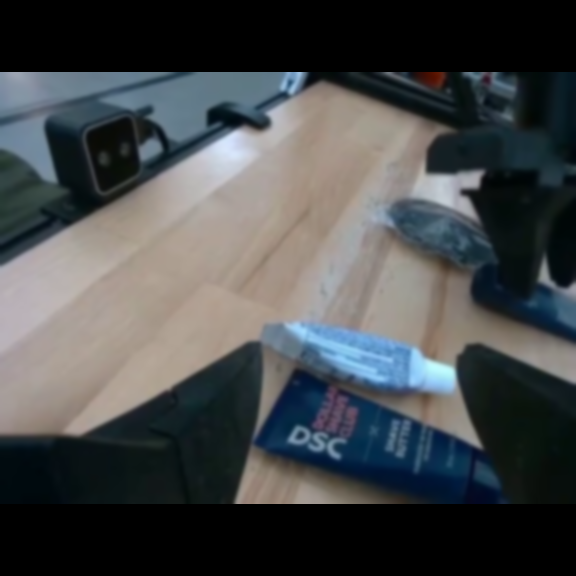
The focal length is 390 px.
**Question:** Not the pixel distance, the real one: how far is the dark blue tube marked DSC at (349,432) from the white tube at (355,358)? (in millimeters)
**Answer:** 34 mm.

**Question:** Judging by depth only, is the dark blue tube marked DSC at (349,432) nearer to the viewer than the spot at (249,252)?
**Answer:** Yes.

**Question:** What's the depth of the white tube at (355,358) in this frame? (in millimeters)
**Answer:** 177 mm.

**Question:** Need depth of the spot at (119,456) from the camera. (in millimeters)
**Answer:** 47 mm.

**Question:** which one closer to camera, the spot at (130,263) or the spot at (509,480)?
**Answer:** The spot at (509,480).

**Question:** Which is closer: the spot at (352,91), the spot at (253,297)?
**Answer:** The spot at (253,297).

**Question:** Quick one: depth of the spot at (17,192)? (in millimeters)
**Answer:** 503 mm.

